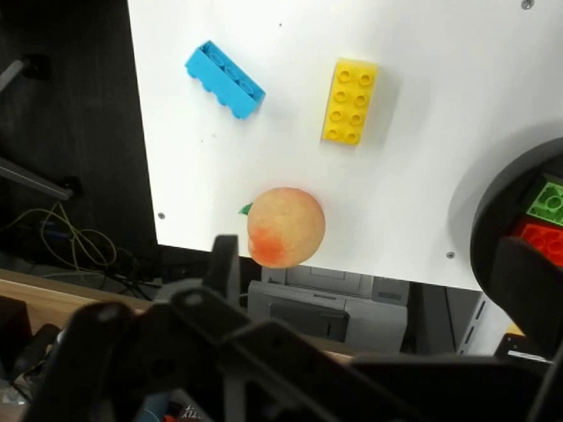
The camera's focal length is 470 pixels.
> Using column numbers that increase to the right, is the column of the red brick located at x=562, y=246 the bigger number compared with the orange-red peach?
yes
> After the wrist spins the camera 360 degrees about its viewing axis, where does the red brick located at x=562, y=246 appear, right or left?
right
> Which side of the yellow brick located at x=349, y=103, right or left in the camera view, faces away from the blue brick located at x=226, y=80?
right
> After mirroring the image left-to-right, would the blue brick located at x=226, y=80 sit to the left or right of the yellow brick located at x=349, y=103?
right
